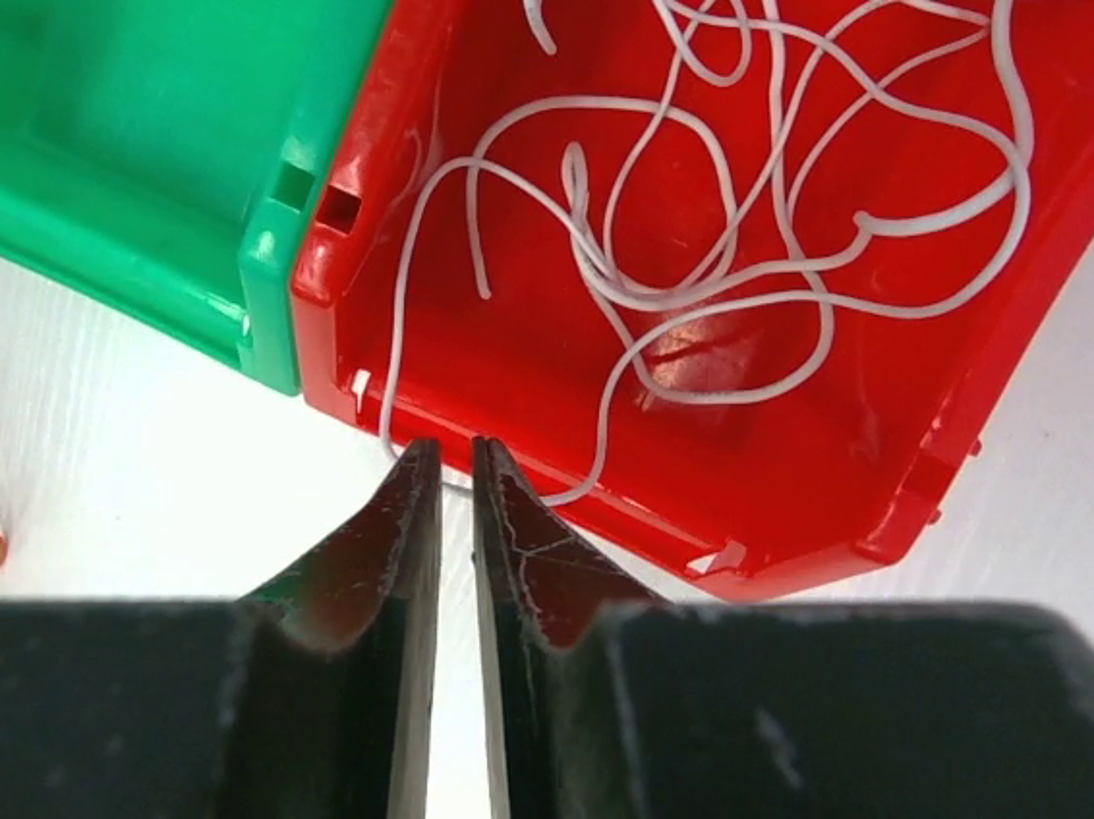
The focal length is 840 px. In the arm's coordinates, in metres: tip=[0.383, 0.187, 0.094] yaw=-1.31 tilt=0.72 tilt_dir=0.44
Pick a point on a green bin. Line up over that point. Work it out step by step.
Green bin: pixel (70, 60)
Where the gripper would land: (485, 394)
Error right in the picture ≈ -0.120 m
Error up in the picture ≈ 0.083 m
Picture right, in the arm's axes = (cos(yaw), sin(yaw)) = (cos(-1.31), sin(-1.31)) = (0.258, -0.966)
Picture up, in the arm's axes = (-sin(yaw), cos(yaw)) = (0.966, 0.258)
Move = error right × picture right + error up × picture up = -0.120 × (0.258, -0.966) + 0.083 × (0.966, 0.258) = (0.049, 0.137) m
Target = tip + move = (0.383, 0.187) + (0.049, 0.137) = (0.432, 0.324) m
Length of the move = √(0.049² + 0.137²) = 0.145 m
Lined up before moving (within 0.02 m)? 0.145 ≥ 0.02, so no
